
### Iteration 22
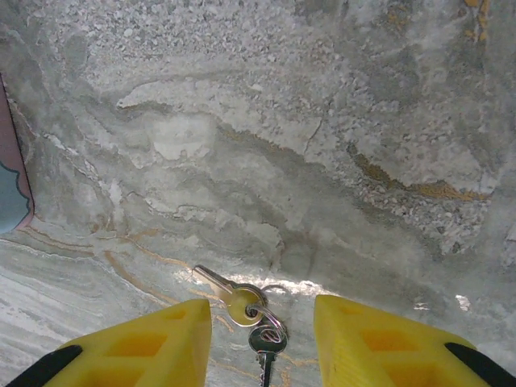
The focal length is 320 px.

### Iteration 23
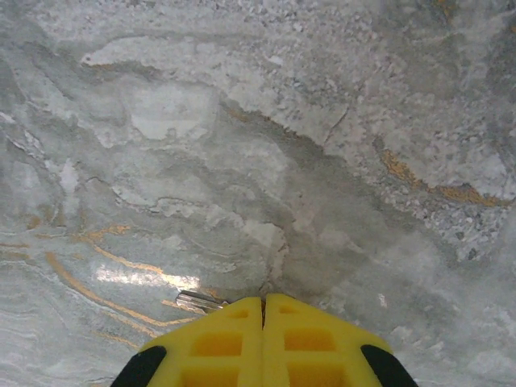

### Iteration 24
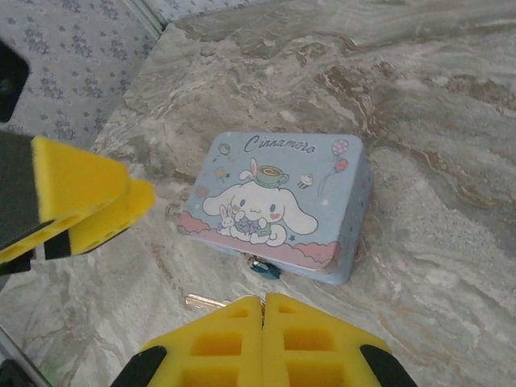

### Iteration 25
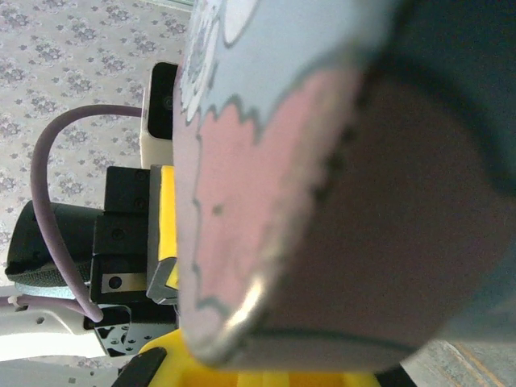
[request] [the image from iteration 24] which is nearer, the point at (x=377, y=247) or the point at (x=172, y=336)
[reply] the point at (x=172, y=336)
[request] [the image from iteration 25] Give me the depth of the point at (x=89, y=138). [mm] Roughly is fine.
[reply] roughly 703 millimetres
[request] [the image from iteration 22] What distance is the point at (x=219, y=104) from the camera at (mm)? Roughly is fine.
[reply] roughly 100 millimetres
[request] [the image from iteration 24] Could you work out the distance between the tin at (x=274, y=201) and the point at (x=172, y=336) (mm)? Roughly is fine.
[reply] roughly 231 millimetres
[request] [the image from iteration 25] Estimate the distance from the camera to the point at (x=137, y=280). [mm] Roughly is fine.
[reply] roughly 137 millimetres
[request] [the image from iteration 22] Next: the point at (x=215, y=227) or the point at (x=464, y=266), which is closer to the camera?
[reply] the point at (x=464, y=266)
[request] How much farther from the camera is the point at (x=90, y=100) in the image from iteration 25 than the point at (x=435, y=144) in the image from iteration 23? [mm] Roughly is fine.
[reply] 624 millimetres
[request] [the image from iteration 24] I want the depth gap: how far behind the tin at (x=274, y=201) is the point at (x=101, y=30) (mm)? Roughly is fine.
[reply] roughly 399 millimetres
